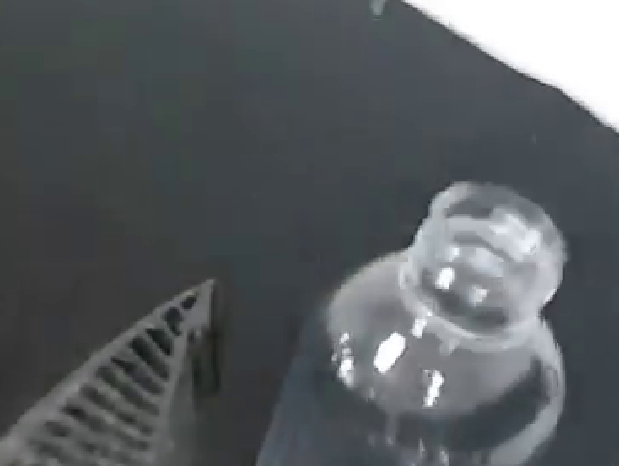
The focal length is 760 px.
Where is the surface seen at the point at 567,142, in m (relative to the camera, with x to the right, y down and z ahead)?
(0.110, -0.039, 0.326)

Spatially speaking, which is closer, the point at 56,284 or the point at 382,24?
the point at 56,284

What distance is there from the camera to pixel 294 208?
0.835ft

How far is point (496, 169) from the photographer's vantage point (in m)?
0.298

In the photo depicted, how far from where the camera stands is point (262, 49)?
311 mm

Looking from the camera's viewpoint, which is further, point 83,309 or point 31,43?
point 31,43

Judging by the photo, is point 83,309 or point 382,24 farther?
point 382,24

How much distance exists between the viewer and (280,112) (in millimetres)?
287

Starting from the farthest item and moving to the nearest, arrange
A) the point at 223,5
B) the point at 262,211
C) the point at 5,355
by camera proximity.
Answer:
the point at 223,5 > the point at 262,211 > the point at 5,355

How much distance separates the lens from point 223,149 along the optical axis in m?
0.265

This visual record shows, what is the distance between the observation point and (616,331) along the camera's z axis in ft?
0.834

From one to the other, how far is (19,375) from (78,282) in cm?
3.2

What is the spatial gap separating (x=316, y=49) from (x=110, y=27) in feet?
0.279

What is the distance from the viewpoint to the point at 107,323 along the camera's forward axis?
0.207 meters

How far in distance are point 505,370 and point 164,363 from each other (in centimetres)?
5.2

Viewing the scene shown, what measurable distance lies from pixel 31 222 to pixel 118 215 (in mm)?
25

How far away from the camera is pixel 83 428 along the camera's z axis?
0.318 ft

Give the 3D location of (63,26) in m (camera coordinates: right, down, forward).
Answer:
(-0.095, -0.080, 0.291)

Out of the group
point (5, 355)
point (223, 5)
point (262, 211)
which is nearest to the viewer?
point (5, 355)

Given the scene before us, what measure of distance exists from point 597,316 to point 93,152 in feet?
0.572

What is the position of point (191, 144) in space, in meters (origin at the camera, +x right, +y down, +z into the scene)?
(-0.041, -0.031, 0.264)

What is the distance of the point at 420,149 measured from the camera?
0.293 meters

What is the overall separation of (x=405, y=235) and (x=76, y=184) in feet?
0.357
